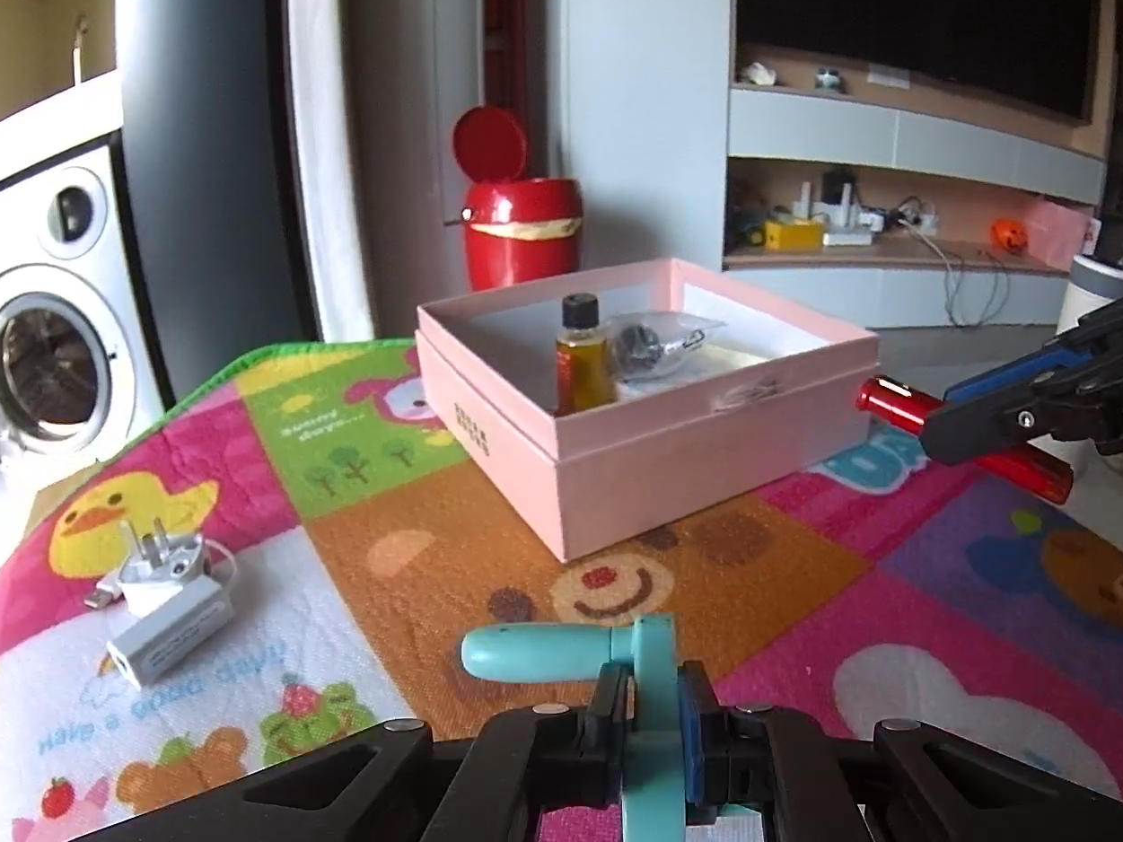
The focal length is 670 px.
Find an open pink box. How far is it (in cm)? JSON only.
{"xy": [688, 480], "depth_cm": 30.8}
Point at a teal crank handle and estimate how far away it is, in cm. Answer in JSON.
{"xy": [554, 655], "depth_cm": 16.0}
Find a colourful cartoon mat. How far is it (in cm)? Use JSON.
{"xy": [428, 570], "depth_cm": 28.8}
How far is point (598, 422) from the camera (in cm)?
26.7
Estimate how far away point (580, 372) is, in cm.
36.2
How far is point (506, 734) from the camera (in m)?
0.093
